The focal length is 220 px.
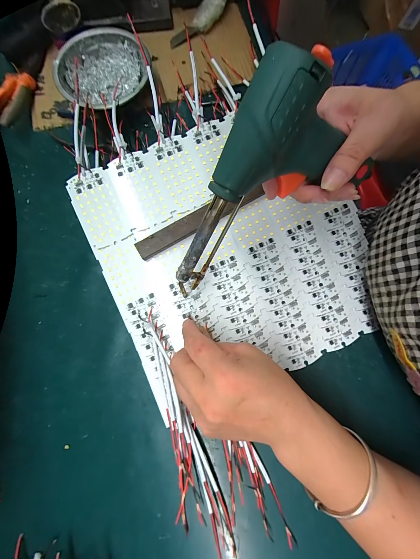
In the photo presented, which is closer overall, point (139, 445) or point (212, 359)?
point (212, 359)

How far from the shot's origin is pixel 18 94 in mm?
307

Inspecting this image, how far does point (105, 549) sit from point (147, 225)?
0.34 m

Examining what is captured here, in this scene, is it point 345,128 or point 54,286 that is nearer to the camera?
point 345,128

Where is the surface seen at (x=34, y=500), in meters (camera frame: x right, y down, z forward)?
(-0.187, 0.236, 0.235)

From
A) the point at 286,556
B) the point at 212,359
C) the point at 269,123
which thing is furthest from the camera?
the point at 286,556

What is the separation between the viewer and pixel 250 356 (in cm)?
18.8

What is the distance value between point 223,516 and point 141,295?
0.799 ft

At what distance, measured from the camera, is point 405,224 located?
7.65 inches

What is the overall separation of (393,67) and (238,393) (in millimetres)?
1601

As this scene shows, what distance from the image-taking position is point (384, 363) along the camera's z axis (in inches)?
10.15

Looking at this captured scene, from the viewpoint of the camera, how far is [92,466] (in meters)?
0.24

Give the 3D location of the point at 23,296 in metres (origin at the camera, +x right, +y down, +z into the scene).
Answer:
(-0.234, 0.021, 0.278)

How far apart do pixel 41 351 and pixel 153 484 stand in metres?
0.20

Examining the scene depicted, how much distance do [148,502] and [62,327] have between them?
21.7cm

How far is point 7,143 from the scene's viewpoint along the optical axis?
0.33 metres

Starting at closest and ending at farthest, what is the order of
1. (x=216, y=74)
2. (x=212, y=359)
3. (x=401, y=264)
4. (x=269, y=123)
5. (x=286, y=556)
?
(x=269, y=123) < (x=212, y=359) < (x=401, y=264) < (x=286, y=556) < (x=216, y=74)

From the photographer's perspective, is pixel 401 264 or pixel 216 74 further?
pixel 216 74

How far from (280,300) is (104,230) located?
0.22 m

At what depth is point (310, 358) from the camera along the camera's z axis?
10.19 inches

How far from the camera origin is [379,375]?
0.836ft

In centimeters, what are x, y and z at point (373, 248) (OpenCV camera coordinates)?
(16.8, -3.2, 22.7)

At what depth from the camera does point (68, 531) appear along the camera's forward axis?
22.9 centimetres
